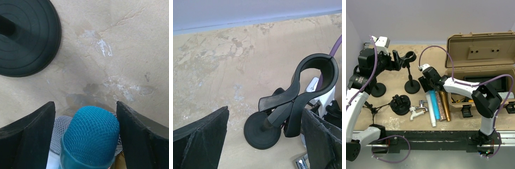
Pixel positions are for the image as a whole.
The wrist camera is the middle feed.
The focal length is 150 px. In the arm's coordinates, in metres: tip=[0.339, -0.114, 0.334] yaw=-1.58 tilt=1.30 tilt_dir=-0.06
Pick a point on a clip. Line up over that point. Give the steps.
Clip: at (315, 58)
Where the gripper would land: (265, 111)
Error right in the picture ≈ 0.052 m
Error up in the picture ≈ 0.054 m
Picture right, in the arm's axes = (cos(yaw), sin(yaw)) = (cos(-1.58), sin(-1.58)) = (-0.009, -1.000)
Picture up, in the arm's axes = (-sin(yaw), cos(yaw)) = (1.000, -0.009)
Move = error right · picture right + error up · picture up = 0.052 · (-0.009, -1.000) + 0.054 · (1.000, -0.009) = (0.054, -0.052) m
New position = tip + move = (0.339, -0.114) + (0.054, -0.052) = (0.393, -0.166) m
Distance to move = √(0.054² + (-0.052)²) = 0.075 m
Lined up to begin with (within 0.02 m)? 0.075 ≥ 0.02, so no
